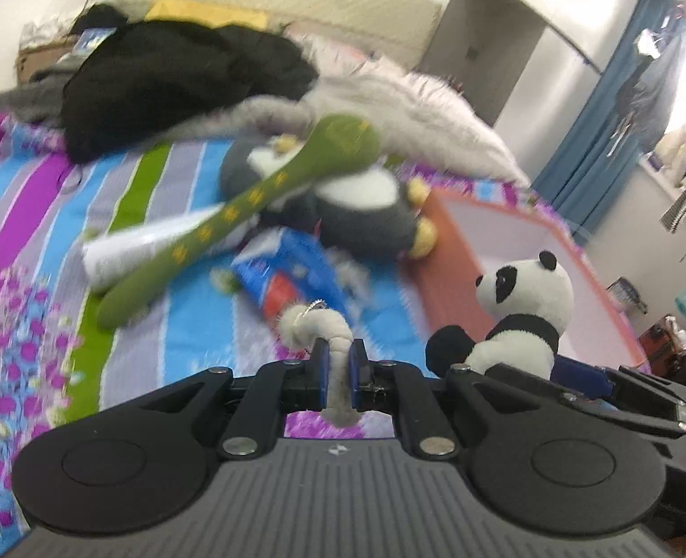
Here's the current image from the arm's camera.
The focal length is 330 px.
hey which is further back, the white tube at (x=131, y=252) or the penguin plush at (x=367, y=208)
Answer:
The penguin plush.
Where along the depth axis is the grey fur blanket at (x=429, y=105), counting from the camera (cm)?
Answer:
101.3 centimeters.
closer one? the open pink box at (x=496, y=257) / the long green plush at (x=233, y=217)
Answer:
The long green plush.
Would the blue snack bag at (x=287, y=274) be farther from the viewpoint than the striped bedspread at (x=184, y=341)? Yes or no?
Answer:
Yes.
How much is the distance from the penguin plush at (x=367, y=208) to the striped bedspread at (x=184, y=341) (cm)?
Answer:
27.5 centimeters.
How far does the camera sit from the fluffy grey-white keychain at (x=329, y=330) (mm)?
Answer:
149 millimeters.
